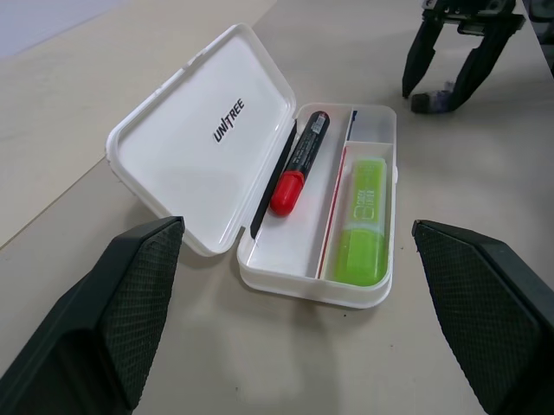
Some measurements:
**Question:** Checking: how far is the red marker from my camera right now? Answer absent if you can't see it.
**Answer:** 251 millimetres

